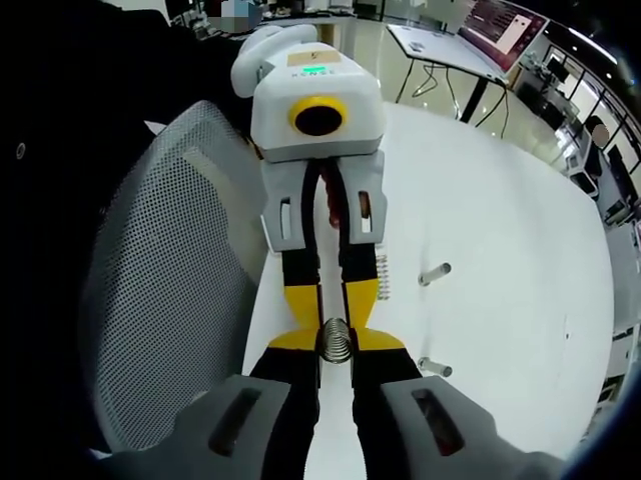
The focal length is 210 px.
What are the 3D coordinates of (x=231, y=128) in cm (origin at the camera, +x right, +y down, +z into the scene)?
(-11.0, -12.3, 20.0)

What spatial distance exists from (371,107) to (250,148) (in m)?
0.202

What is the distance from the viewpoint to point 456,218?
0.911 ft

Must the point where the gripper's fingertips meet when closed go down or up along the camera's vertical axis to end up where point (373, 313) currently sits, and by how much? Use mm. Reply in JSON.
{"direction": "down", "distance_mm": 26}

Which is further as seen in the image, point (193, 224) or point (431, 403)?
point (193, 224)

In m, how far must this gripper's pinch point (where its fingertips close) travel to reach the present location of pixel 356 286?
0.034

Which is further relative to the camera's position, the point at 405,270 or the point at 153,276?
the point at 405,270

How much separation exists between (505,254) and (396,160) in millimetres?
241

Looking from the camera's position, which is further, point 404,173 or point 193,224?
point 404,173

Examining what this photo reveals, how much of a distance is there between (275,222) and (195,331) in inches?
6.75

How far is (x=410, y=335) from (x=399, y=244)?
11.5cm

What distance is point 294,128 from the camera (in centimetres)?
9.0

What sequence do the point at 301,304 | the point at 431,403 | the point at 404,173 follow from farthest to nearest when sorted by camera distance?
1. the point at 404,173
2. the point at 301,304
3. the point at 431,403

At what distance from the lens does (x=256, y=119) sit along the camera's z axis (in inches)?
3.46

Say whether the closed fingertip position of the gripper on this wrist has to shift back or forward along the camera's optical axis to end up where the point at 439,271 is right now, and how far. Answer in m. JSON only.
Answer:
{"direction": "forward", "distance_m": 0.069}

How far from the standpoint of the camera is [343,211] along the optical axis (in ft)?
0.453

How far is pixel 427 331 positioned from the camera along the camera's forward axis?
21.5 cm

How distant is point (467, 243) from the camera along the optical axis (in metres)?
0.261

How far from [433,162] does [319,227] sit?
232 mm

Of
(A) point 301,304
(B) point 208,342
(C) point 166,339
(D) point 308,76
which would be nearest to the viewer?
(D) point 308,76

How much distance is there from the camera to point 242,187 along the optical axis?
246 millimetres

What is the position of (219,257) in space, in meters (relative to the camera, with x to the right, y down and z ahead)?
(-0.127, 0.024, 0.224)

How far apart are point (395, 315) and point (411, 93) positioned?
1328 millimetres

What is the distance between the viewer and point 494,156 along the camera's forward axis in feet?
1.124

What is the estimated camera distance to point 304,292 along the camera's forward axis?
12.8 centimetres

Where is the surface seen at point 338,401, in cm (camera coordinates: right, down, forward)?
(1.0, 18.4, 18.4)

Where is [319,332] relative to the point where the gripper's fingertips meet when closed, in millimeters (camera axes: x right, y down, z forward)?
(-9, -9, -16)
